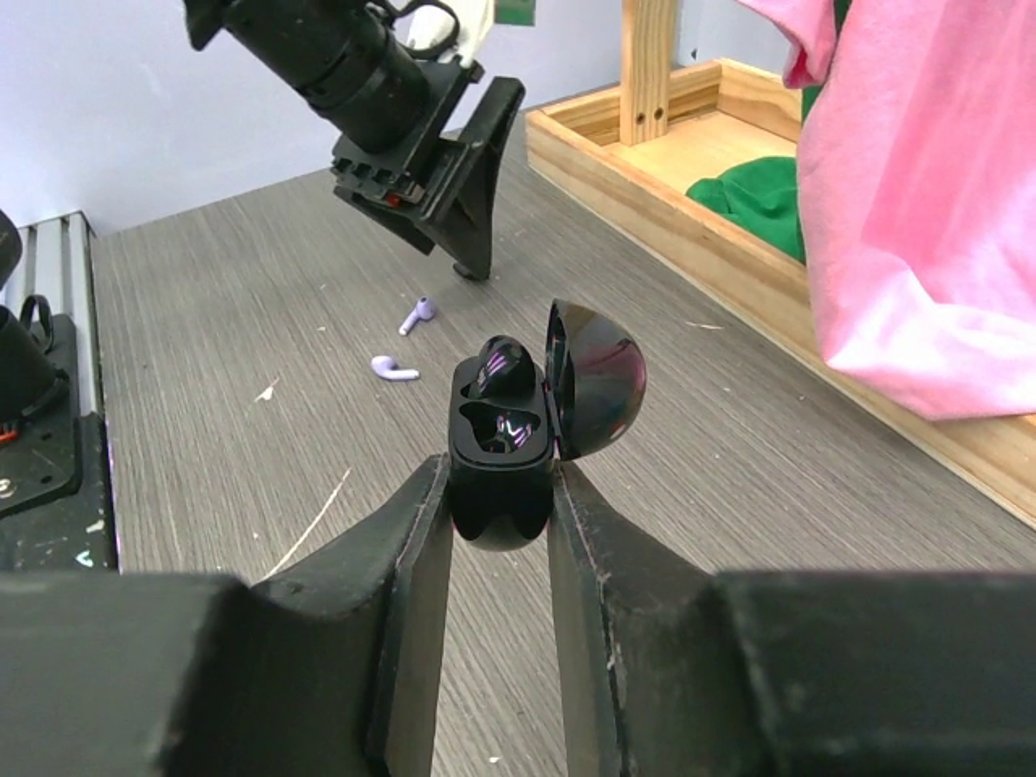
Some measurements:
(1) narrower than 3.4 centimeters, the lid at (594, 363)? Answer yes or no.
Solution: Yes.
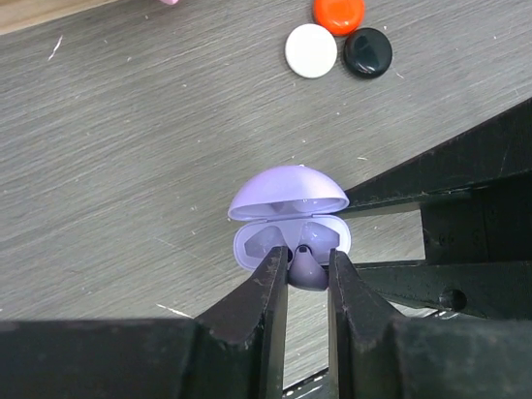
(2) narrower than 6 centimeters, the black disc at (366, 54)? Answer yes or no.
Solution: Yes.
